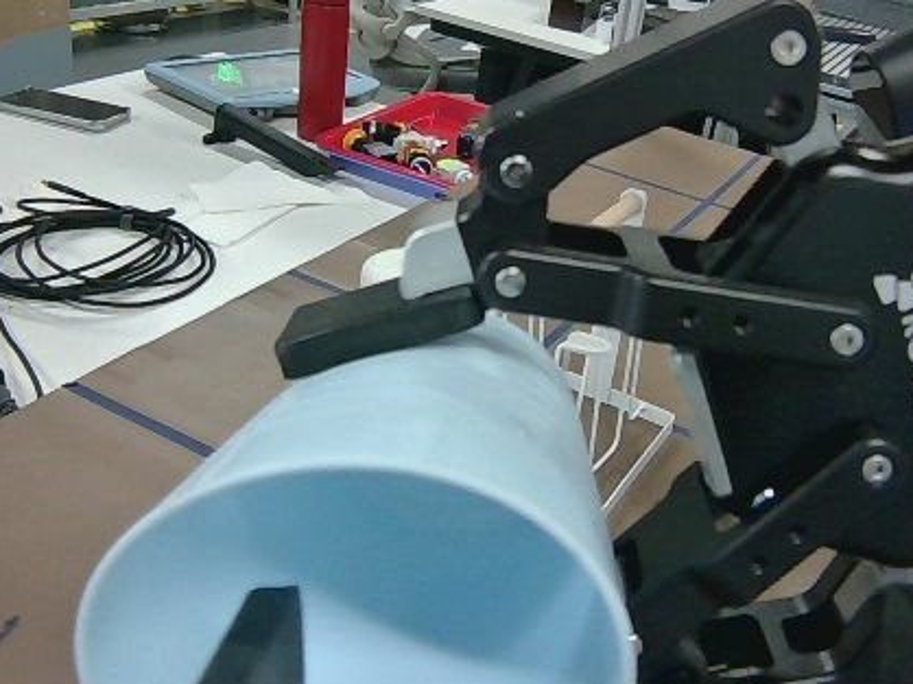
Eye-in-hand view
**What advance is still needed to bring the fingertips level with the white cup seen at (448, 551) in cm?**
4.5

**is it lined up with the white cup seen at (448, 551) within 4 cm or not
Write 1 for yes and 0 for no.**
1

